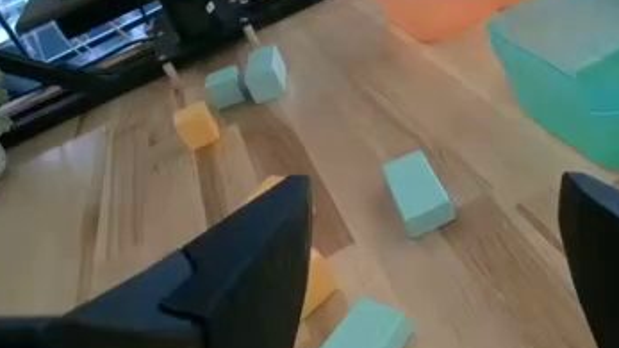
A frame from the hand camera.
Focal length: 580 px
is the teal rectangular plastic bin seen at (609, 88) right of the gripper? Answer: Yep.
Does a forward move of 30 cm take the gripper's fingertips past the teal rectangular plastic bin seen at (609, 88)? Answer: Yep.
